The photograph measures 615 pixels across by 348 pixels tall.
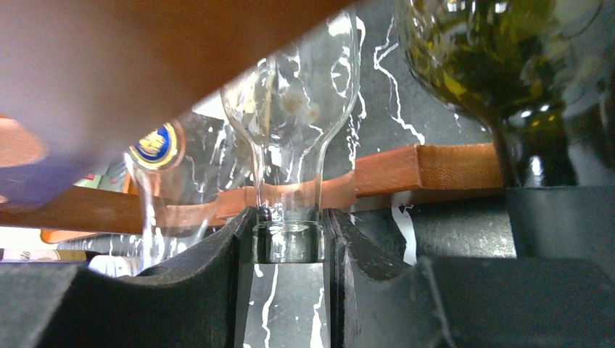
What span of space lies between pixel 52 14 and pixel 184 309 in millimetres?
50

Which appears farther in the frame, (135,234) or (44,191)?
(135,234)

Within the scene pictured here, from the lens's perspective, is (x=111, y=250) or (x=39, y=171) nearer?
(x=39, y=171)

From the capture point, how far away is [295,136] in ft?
0.439

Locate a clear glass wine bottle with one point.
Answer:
(290, 94)

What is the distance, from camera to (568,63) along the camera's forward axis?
7.2 cm

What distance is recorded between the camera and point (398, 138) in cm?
15.8

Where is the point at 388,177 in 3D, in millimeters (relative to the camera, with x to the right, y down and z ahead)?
(28, 0, 112)

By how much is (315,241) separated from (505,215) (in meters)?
0.075

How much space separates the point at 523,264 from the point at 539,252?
0.057 meters

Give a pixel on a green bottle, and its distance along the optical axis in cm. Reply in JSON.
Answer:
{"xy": [493, 58], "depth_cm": 7.8}

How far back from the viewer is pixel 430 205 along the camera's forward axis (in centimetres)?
13.9

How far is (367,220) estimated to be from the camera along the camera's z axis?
0.526 ft

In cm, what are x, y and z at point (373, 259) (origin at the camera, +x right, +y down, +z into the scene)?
(1.7, 2.2, 8.3)

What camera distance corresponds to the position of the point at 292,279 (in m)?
0.188

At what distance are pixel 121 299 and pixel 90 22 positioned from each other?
0.117ft

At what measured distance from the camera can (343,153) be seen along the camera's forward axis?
0.591 feet

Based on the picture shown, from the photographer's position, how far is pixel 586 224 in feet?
0.233

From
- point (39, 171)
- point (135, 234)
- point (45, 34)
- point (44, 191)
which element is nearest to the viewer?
point (45, 34)
